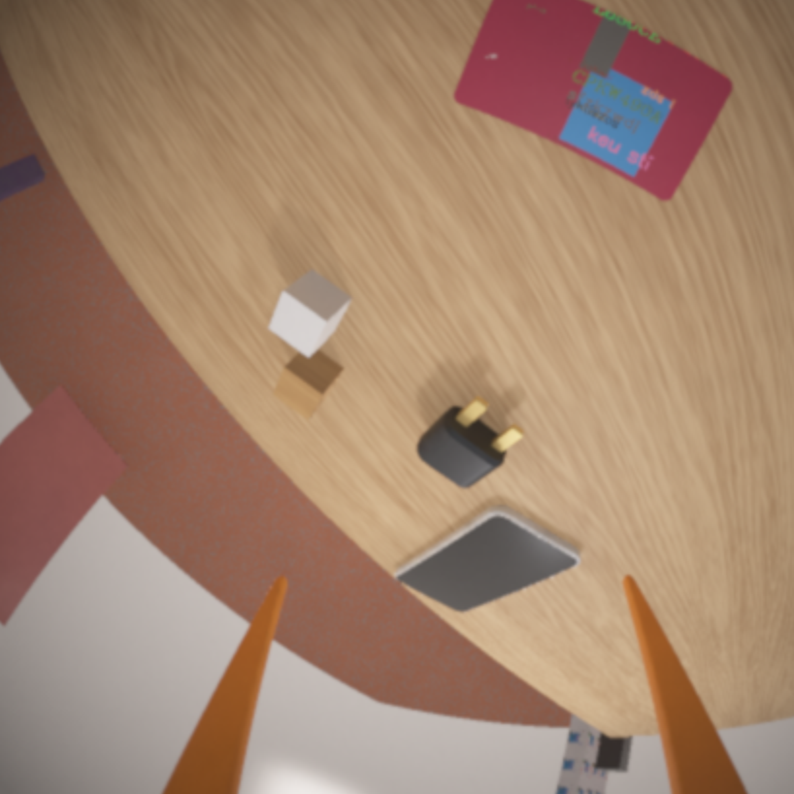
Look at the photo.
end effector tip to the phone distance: 17.8 centimetres.
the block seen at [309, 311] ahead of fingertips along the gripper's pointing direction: 9.9 centimetres.
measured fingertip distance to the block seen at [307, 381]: 13.0 centimetres.
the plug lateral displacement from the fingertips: 0.5 centimetres right.
